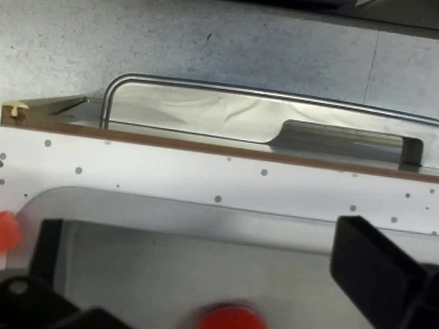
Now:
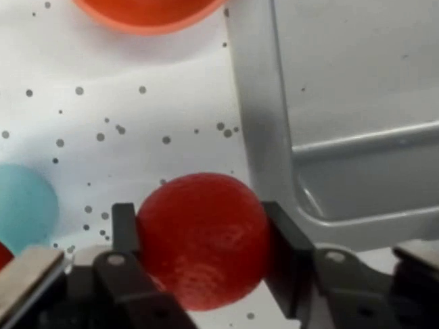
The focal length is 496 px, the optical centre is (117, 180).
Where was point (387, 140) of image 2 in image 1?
out of view
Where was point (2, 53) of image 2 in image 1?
out of view
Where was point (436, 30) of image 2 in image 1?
out of view
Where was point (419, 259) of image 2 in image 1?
on the gripper
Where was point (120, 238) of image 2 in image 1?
on the gripper
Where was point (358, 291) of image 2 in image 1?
on the gripper
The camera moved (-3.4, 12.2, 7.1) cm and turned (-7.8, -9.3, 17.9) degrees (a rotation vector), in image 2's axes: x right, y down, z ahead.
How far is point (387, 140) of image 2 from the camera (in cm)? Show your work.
Same point in image 1: out of view, so can't triangulate
Estimated depth: about 24.3 cm
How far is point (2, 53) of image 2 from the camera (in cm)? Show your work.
Same point in image 1: out of view, so can't triangulate
Estimated depth: about 19.1 cm
